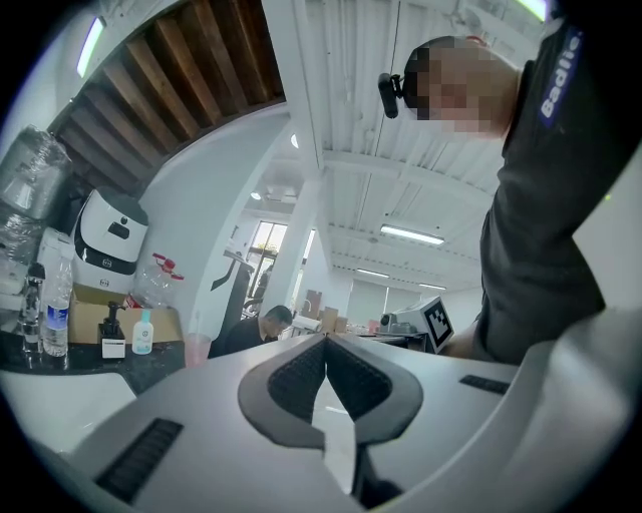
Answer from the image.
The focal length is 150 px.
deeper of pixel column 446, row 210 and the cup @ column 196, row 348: Pixel column 446, row 210
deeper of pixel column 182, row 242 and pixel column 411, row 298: Pixel column 411, row 298
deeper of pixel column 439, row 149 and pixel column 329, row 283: Pixel column 329, row 283
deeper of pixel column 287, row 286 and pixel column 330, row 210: Pixel column 330, row 210
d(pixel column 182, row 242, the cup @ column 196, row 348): 0.86 m
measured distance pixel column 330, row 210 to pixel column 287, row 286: 1.97 m
